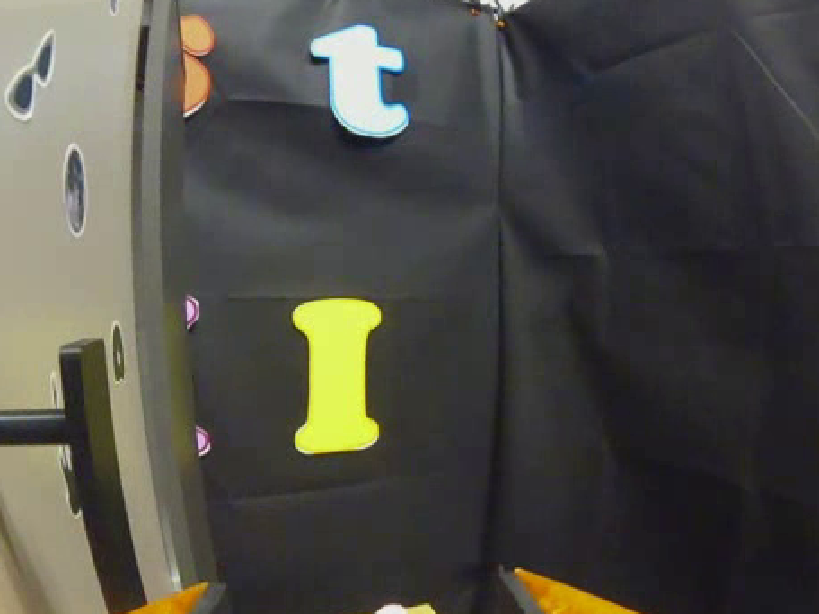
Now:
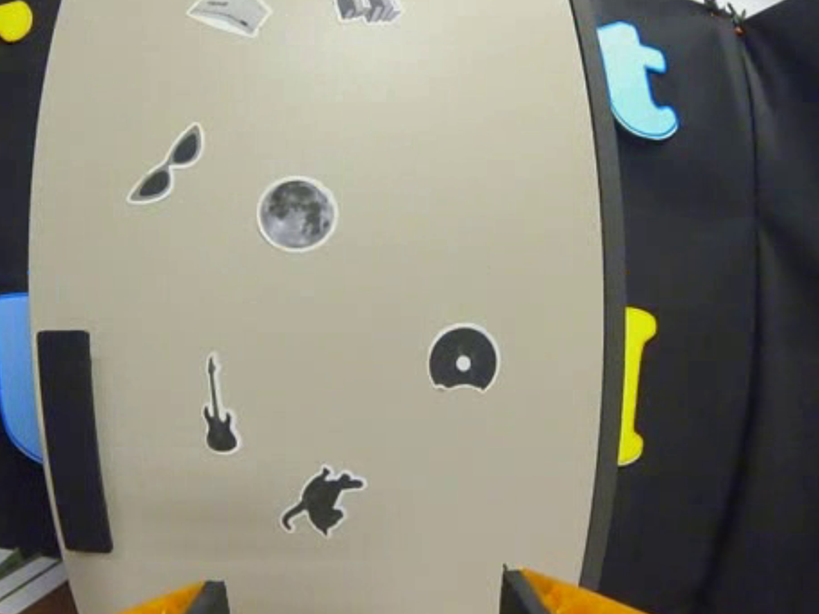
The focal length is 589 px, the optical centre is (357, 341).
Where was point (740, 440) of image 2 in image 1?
[491, 423]
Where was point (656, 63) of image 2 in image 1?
[393, 63]
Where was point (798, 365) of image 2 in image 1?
[540, 348]
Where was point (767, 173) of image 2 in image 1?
[513, 162]
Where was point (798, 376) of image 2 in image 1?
[541, 358]
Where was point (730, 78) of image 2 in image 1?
[481, 71]
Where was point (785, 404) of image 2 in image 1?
[531, 386]
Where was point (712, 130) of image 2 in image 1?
[453, 123]
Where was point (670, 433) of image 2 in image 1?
[408, 418]
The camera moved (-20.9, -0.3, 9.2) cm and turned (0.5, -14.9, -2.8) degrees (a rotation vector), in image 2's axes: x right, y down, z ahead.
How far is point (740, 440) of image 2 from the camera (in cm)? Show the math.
Match in image 1: (491, 423)
Lens distortion: too large to triangulate
Estimated depth: about 101.8 cm
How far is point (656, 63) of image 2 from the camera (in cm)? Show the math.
Match in image 1: (393, 63)
Lens distortion: too large to triangulate
Estimated depth: about 95.6 cm
